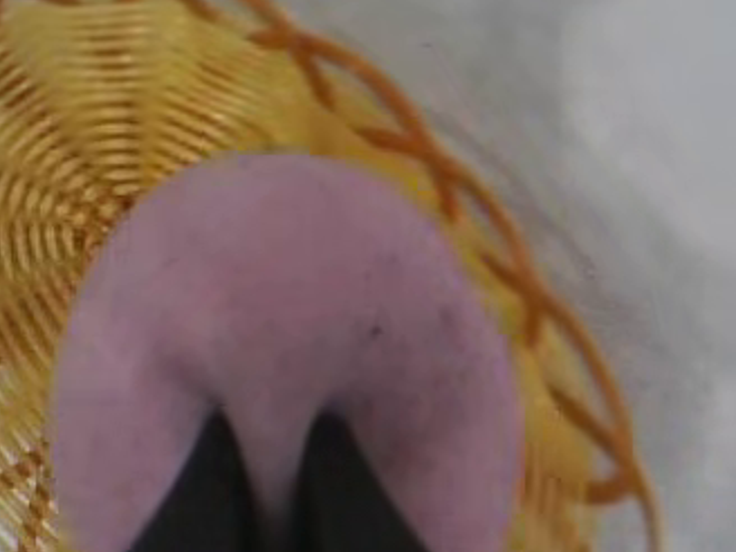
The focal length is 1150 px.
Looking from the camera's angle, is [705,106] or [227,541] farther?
[705,106]

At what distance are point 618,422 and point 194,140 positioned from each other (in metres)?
0.10

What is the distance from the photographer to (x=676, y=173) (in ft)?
0.76

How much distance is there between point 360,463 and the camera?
113mm

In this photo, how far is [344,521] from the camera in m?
0.10

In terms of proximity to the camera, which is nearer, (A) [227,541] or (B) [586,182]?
(A) [227,541]

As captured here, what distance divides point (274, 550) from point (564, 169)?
147mm

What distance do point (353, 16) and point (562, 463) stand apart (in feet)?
0.31

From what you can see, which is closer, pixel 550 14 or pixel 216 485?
pixel 216 485

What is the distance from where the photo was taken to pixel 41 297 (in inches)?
9.27

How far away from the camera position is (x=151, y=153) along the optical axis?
233 millimetres

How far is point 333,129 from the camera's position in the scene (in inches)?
8.52

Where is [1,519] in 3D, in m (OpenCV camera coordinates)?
(-0.071, 0.047, 0.223)

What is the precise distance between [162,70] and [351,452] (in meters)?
0.13

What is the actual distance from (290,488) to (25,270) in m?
0.14

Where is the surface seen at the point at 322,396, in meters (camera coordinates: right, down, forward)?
(-0.005, 0.012, 0.117)

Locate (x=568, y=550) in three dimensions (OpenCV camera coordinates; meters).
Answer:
(0.037, 0.051, 0.225)

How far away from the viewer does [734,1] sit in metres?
0.23

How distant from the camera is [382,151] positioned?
21.5 cm

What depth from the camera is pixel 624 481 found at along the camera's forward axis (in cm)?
22.6
